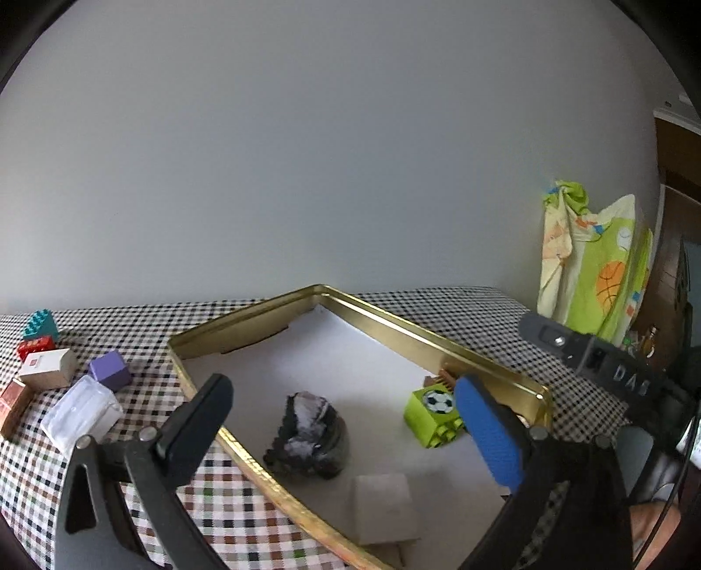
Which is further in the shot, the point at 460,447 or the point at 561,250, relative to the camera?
the point at 561,250

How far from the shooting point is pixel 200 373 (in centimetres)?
24.7

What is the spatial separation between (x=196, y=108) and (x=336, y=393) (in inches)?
17.09

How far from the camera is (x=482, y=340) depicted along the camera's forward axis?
15.93 inches

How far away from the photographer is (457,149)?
1.470 feet

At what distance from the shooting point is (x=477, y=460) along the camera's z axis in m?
0.198

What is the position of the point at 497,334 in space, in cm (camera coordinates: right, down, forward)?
(26.5, 7.2, 42.1)

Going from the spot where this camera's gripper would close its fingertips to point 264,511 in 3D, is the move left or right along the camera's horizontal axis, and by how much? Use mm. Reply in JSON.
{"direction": "left", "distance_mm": 62}

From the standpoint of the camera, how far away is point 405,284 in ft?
1.796

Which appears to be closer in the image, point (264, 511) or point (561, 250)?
point (264, 511)

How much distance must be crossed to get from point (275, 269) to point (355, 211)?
165mm

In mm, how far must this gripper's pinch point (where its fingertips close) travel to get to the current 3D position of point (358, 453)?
128

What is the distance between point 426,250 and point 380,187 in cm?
16.4

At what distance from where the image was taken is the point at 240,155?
0.353m

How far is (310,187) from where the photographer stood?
41.0cm

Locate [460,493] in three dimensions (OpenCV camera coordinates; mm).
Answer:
(95, 165, 167)

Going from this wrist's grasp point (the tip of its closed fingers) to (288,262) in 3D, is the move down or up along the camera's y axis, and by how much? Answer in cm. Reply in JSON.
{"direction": "up", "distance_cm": 8.7}

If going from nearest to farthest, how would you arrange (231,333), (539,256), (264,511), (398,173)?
(264,511) < (231,333) < (398,173) < (539,256)

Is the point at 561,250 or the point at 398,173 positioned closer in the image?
the point at 398,173

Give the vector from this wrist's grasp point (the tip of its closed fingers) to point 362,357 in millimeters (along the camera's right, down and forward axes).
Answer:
(21, 42, 192)

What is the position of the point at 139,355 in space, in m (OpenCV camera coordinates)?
(-0.273, 0.082, 0.282)

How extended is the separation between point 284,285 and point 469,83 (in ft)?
1.782

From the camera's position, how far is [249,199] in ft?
1.275

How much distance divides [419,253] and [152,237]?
48.9 centimetres

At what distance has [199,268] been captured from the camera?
0.409 m

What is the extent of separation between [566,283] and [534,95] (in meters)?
0.525

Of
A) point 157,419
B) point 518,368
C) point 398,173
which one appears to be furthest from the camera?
point 398,173
